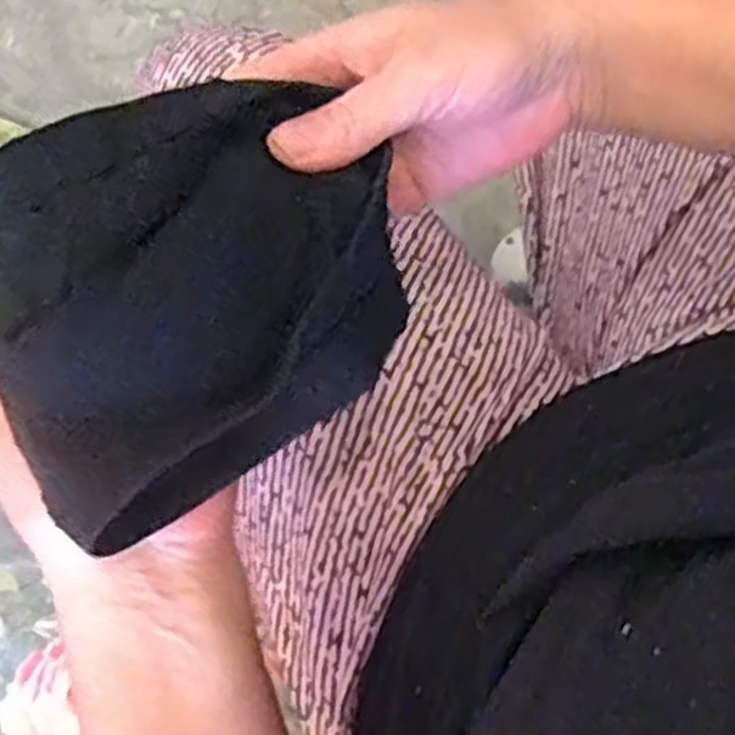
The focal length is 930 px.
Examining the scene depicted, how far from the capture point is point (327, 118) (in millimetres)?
306

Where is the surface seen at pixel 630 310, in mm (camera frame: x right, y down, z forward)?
(140, -30, 492)

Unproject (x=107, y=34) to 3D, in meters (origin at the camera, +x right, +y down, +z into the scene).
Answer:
(-0.295, -0.379, 1.068)

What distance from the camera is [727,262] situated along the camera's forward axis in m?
0.465

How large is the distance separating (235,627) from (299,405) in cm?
7.2

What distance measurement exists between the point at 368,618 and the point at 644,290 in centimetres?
22.7

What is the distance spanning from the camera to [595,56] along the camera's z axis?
32.8cm

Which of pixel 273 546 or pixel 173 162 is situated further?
pixel 273 546

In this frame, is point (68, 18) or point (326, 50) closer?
point (326, 50)

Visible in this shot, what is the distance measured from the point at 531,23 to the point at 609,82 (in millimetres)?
39

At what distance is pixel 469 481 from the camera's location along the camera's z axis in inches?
15.79

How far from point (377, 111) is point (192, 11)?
34.72 inches

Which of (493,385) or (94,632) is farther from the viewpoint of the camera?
(493,385)

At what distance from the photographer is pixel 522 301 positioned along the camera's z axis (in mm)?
590

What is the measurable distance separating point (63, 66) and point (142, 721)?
37.77 inches

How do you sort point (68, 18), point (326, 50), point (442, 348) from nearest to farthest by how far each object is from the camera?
point (326, 50) < point (442, 348) < point (68, 18)

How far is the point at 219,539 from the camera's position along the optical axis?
0.300 metres

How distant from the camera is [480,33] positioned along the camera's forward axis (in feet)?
1.013

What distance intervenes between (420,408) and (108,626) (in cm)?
18.0

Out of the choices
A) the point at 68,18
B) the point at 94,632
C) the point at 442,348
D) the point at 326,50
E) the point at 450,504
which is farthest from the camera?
the point at 68,18

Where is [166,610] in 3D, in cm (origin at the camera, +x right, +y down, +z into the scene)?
(-6.1, 7.4, 28.7)

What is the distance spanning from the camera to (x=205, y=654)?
28.7cm

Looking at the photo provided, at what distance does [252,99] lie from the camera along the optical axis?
11.87 inches
